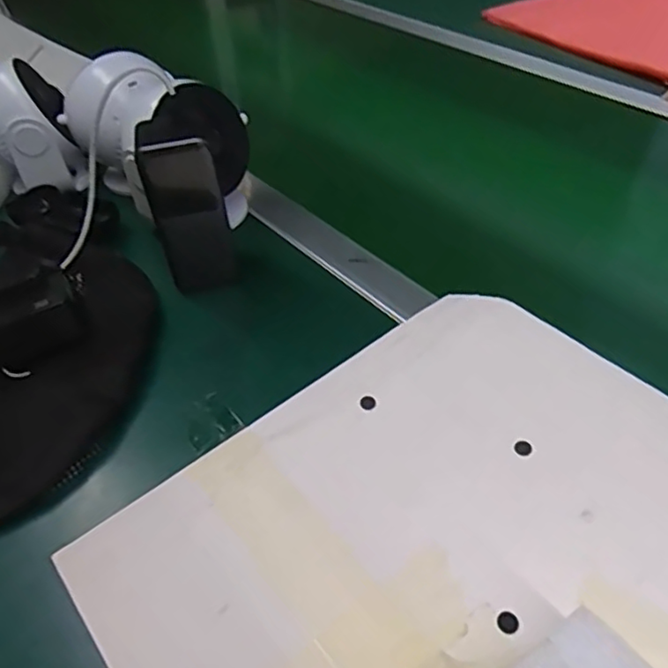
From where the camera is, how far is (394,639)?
0.309 metres

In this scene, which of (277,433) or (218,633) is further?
(277,433)

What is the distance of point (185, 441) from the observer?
0.409 meters

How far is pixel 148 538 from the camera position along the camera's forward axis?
1.182 feet

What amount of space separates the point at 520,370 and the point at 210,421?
0.705ft

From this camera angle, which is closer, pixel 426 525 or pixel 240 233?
pixel 426 525

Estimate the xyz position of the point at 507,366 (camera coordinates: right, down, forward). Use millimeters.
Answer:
(121, 22, 441)

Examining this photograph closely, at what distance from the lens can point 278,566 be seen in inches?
13.44

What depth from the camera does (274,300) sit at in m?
0.510

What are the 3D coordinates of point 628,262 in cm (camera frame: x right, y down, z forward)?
(65.5, -16.0, 140.4)

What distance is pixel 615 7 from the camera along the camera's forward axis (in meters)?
0.945

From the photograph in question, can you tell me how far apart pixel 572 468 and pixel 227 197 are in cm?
36.8

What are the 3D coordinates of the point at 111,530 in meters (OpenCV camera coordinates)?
(-0.130, 0.115, 0.369)

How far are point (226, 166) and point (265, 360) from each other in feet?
0.647

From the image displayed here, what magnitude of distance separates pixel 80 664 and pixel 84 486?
0.110 m

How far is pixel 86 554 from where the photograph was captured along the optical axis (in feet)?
1.179

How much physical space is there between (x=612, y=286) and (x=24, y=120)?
4.133ft

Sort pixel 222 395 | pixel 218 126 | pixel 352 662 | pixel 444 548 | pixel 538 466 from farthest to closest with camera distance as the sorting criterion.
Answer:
pixel 218 126 > pixel 222 395 > pixel 538 466 > pixel 444 548 > pixel 352 662

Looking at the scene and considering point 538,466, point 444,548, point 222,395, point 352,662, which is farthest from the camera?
point 222,395

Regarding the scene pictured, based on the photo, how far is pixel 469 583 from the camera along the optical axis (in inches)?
12.84

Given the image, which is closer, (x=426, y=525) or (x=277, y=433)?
(x=426, y=525)

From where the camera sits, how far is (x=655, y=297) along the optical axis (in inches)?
53.63

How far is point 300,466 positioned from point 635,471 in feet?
0.650
